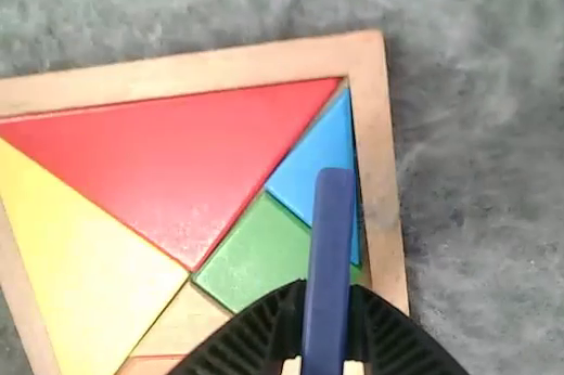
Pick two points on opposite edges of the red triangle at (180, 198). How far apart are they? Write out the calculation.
Physical size ≈ 4.9 cm
Edges: (168, 98), (189, 269)
Size in pixels = sqrt((189 - 168)^2 + (269 - 98)^2) = 172 px
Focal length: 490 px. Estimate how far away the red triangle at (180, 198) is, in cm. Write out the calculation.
Distance = focal length * physical size / size in pixels = 490 * 4.9 / 172 = 14.0 cm
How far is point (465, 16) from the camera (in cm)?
12.8
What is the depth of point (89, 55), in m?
0.139
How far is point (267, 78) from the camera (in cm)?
12.7
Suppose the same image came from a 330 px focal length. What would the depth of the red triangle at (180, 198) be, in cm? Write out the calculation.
Distance = focal length * physical size / size in pixels = 330 * 4.9 / 172 = 9.4 cm
